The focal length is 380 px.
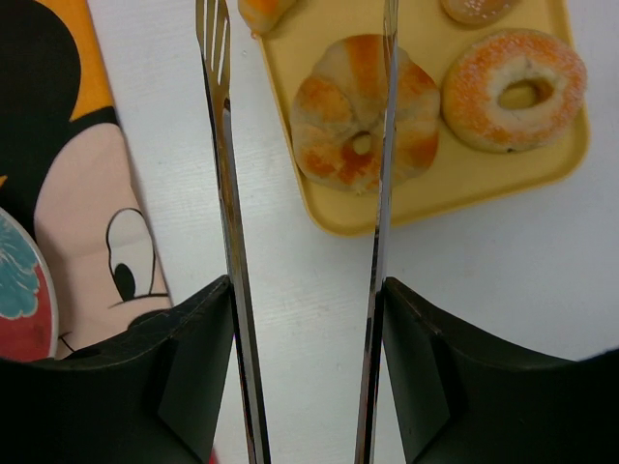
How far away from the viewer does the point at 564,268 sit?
30.2 cm

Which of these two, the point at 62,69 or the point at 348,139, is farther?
the point at 62,69

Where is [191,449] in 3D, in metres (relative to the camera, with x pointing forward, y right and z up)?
(0.094, -0.029, -0.054)

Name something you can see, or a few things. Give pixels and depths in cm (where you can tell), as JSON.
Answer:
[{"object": "bread", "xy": [364, 116], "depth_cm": 25.4}, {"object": "sugared ring doughnut", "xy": [513, 86]}, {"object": "yellow tray", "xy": [434, 194], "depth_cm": 29.6}]

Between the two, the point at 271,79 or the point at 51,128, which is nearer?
the point at 271,79

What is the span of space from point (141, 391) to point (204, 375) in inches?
1.54

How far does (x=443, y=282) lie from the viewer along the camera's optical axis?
307 millimetres

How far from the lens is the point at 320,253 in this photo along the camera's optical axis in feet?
1.01

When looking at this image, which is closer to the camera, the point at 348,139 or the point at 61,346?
the point at 348,139

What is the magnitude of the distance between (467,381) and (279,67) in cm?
27.4

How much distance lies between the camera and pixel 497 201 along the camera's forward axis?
29.8 centimetres

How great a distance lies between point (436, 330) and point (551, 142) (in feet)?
0.81

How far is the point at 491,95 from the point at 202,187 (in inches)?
8.70

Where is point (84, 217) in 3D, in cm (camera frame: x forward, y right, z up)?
(30.7, -18.0, 1.0)

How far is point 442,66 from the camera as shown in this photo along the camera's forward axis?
28.3 centimetres

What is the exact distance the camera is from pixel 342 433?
1.072 feet

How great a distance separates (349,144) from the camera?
0.28 meters

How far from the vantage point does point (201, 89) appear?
11.62 inches
